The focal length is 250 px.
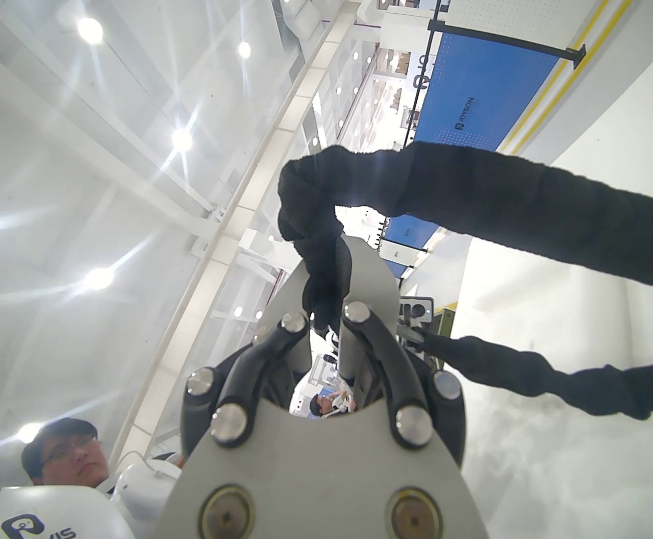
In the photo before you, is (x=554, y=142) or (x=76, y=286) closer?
(x=554, y=142)

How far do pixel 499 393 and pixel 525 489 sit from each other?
131 millimetres

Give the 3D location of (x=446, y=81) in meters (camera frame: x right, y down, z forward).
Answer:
(1.090, -1.614, 2.115)

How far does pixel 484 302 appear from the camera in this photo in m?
0.439

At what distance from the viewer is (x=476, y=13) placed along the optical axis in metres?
1.614

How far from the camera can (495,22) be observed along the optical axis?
1618mm

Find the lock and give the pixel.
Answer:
(316, 265)

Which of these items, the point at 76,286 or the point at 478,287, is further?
the point at 76,286

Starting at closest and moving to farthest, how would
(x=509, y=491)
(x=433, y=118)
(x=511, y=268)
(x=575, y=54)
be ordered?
(x=509, y=491), (x=511, y=268), (x=575, y=54), (x=433, y=118)

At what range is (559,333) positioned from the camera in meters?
0.278

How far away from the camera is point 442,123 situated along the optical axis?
97.25 inches

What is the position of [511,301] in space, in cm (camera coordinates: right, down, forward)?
(30.4, 6.8, 38.8)

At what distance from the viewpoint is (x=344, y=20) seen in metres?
6.652

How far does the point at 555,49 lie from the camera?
1593 mm

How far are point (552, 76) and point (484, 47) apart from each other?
665 mm

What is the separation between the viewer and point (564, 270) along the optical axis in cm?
28.5

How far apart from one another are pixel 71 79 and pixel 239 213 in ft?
10.662

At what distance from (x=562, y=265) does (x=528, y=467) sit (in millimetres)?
246
